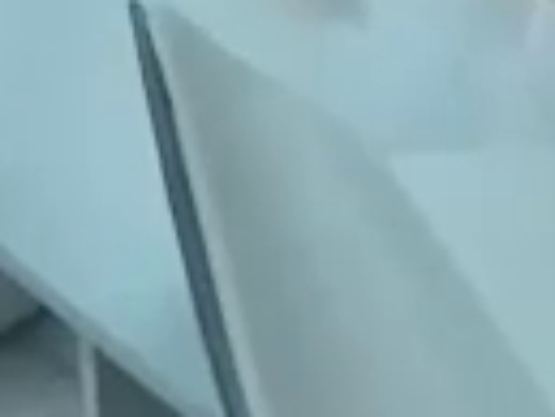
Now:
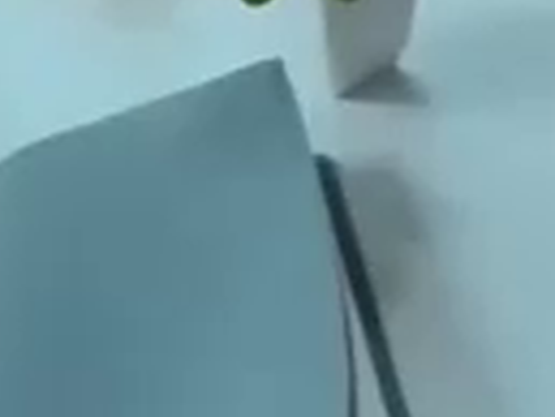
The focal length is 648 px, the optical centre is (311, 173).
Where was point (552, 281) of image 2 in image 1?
out of view
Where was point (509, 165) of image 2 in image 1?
out of view
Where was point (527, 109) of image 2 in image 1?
out of view
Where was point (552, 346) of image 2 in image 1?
out of view
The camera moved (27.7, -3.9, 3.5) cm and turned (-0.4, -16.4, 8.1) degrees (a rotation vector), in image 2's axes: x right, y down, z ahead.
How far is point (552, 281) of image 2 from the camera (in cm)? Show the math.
Match in image 1: out of view, so can't triangulate
Depth ≈ 20.8 cm
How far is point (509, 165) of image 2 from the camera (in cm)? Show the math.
Match in image 1: out of view, so can't triangulate
Depth ≈ 26.3 cm
